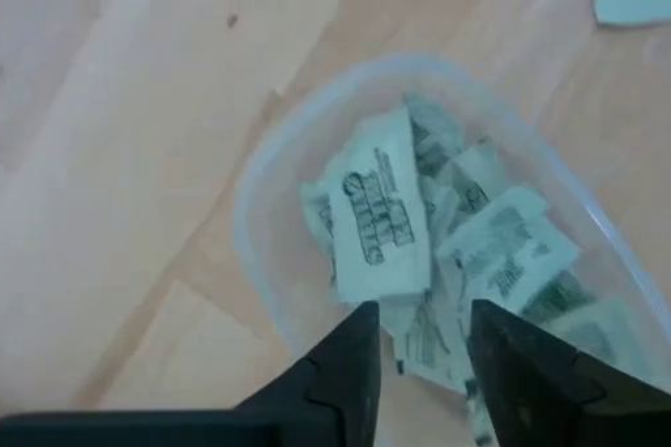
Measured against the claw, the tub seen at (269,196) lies left.
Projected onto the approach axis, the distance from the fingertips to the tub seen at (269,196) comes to 3 inches.
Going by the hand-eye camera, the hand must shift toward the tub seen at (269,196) up.
